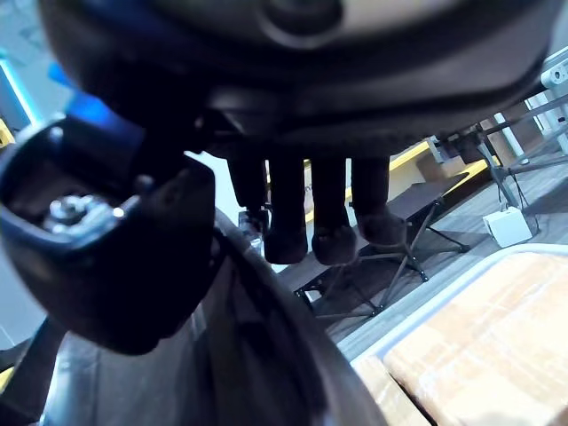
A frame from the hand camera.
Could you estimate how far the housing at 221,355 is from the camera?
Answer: 7.6 cm
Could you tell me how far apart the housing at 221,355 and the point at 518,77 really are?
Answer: 9.6 cm
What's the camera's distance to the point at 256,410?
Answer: 6.7 cm
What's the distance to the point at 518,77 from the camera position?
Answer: 5.4 cm
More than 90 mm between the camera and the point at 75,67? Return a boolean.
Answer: false
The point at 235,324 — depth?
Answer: 7.7 cm
